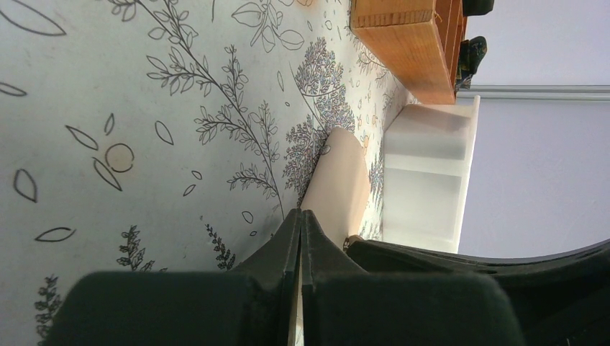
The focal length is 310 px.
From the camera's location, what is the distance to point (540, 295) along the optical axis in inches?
4.10

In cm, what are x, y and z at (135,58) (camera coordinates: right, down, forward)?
(-4.3, -2.9, 7.6)

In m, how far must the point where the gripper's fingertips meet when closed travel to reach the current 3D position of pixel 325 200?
0.024

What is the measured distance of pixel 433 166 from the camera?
0.916 ft

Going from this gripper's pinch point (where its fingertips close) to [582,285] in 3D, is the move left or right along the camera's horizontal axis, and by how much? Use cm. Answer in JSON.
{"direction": "right", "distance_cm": 8.9}

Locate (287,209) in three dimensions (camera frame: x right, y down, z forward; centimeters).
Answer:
(-1.0, 1.6, 15.4)

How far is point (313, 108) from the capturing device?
0.535ft

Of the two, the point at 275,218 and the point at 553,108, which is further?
the point at 553,108

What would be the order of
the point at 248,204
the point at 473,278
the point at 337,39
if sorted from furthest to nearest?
the point at 337,39 → the point at 248,204 → the point at 473,278

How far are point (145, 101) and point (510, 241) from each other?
814mm

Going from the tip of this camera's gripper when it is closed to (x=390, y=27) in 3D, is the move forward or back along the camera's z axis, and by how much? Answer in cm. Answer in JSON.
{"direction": "forward", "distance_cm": 3.2}

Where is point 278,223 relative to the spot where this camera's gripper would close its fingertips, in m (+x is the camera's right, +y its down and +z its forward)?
(-0.012, 0.004, -0.001)

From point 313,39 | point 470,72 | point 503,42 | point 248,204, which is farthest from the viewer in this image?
point 503,42

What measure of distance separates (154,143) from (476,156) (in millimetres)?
844

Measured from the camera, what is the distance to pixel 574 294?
0.098 m

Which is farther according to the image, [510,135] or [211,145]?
[510,135]

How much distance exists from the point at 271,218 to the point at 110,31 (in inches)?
3.69

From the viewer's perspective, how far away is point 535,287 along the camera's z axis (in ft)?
0.342

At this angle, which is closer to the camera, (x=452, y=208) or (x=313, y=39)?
(x=313, y=39)

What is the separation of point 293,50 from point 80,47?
0.089 m

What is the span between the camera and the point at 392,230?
13.48 inches

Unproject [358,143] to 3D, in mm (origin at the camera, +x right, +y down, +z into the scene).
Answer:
(33, -21, 195)

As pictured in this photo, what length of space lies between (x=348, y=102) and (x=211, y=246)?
0.449 feet

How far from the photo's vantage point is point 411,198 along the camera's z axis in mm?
313

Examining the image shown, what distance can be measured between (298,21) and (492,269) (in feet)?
0.439

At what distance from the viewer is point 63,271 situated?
68 millimetres

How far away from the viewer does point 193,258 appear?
103 mm
